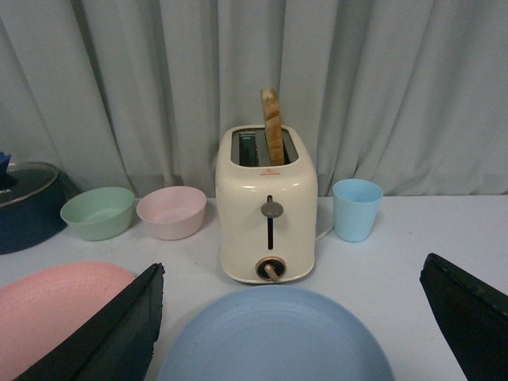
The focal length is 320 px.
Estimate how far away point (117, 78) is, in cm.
47.9
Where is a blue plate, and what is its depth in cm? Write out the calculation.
Location: (265, 332)
Opposite edges: (181, 332), (370, 332)
Size in the image = 370 − 181 = 189 px
Actual size ≈ 19.8 cm
Depth = focal length × actual size ÷ size in the image = 320 × 19.8 ÷ 189 = 33.5 cm
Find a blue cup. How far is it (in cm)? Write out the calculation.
Location: (357, 218)
Opposite edges: (357, 178), (357, 241)
Size in the image = 241 − 178 = 63 px
Actual size ≈ 9.9 cm
Depth = focal length × actual size ÷ size in the image = 320 × 9.9 ÷ 63 = 50.3 cm
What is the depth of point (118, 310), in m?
0.074
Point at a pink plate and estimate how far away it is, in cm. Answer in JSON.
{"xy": [46, 305], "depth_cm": 39.5}
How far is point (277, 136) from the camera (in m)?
0.399
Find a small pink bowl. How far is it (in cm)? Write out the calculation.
Location: (171, 212)
Opposite edges: (139, 216), (204, 210)
Size in the image = √((204 − 139)² + (216 − 210)²) = 65 px
Actual size ≈ 10.7 cm
Depth = focal length × actual size ÷ size in the image = 320 × 10.7 ÷ 65 = 52.7 cm
